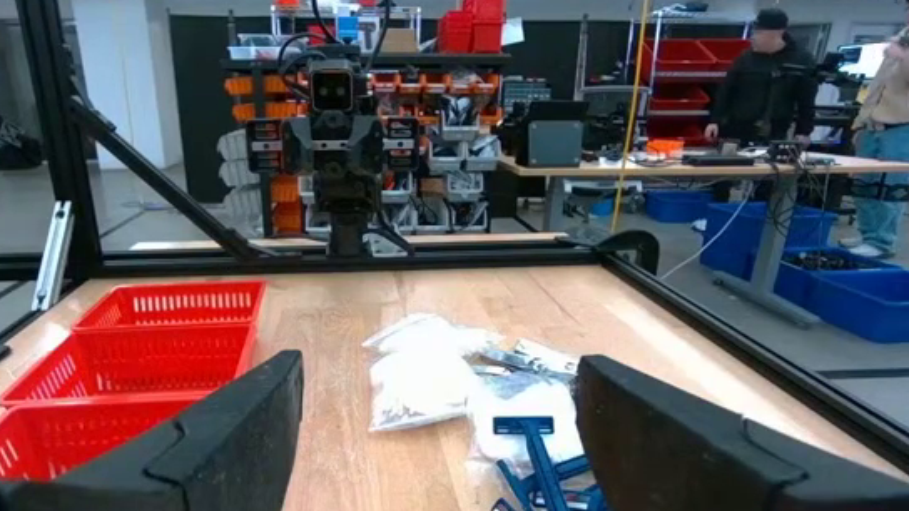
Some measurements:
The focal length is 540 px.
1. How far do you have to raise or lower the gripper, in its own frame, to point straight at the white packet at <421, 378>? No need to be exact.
17 centimetres down
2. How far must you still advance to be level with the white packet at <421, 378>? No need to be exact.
28 centimetres
